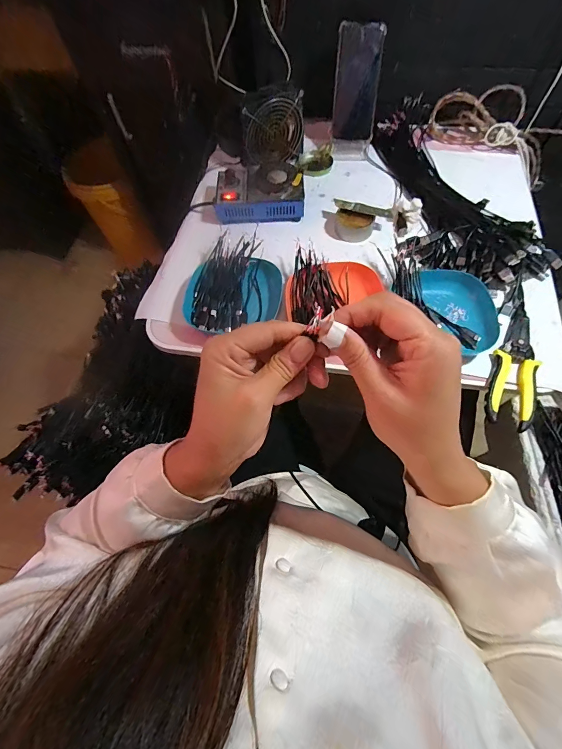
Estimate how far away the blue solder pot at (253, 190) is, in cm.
60.0
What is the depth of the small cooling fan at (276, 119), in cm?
62.3
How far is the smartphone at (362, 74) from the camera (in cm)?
63.4
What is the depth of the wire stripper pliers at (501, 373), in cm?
46.2
